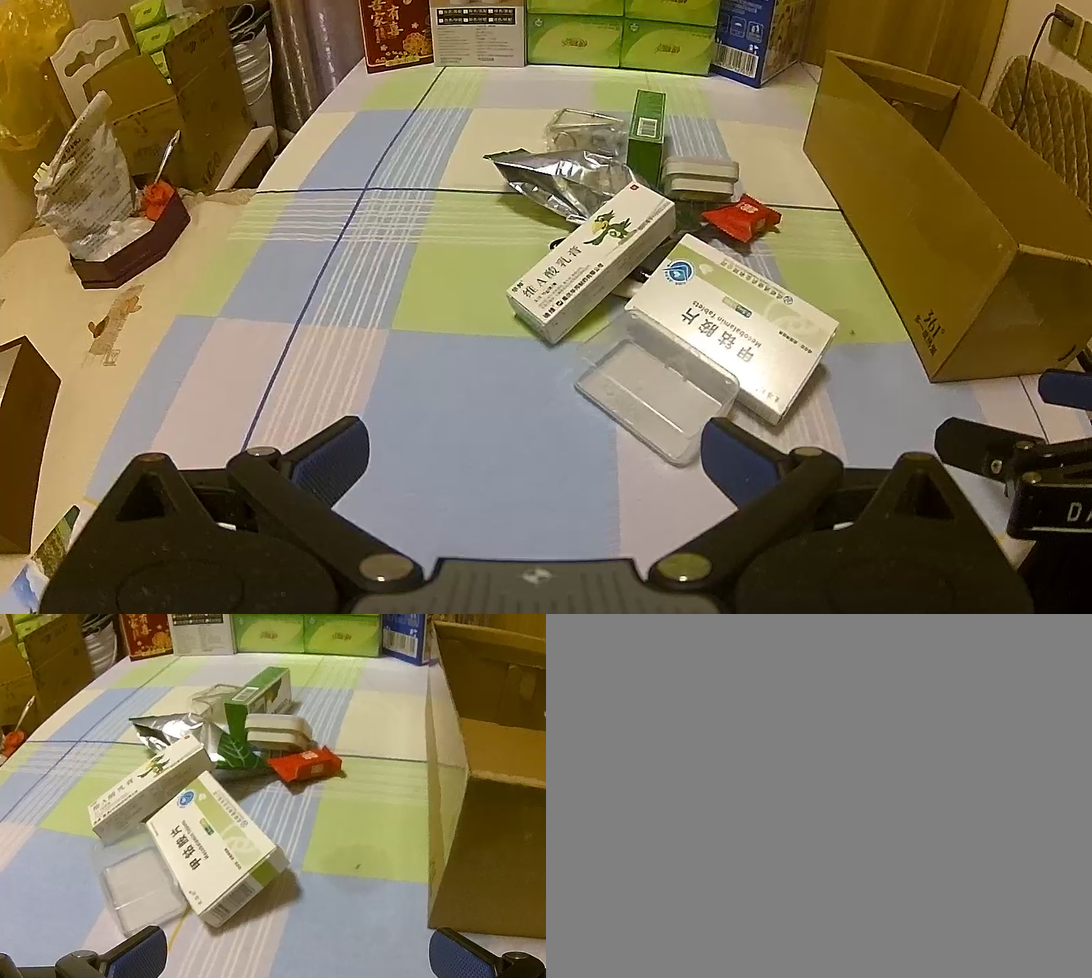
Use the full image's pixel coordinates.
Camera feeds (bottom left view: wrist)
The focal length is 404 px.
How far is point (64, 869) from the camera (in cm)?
32.4
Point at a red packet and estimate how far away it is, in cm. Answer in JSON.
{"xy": [305, 763], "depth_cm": 38.2}
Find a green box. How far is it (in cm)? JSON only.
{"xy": [259, 692], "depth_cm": 43.6}
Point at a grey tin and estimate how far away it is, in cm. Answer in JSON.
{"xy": [276, 731], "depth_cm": 39.3}
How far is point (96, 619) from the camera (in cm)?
130.7
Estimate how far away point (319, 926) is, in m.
0.273
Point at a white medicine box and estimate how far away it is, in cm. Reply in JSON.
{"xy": [222, 851], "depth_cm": 27.6}
